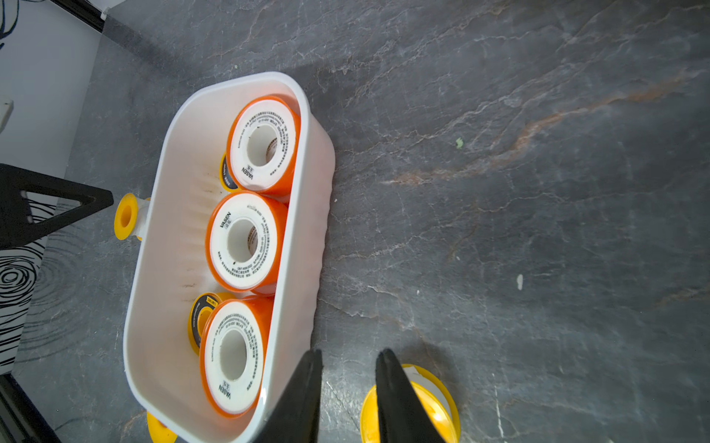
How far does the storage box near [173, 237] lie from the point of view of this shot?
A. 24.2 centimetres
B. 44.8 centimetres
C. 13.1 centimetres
A
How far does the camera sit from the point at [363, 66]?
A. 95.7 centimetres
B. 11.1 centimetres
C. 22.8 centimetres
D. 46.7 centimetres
C
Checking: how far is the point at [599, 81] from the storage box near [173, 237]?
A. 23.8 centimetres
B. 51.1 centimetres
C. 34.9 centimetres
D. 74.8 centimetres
C
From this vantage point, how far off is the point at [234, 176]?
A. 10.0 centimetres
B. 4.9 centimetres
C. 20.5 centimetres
C
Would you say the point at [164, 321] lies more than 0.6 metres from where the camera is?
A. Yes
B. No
B
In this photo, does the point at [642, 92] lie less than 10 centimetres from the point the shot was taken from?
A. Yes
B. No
B
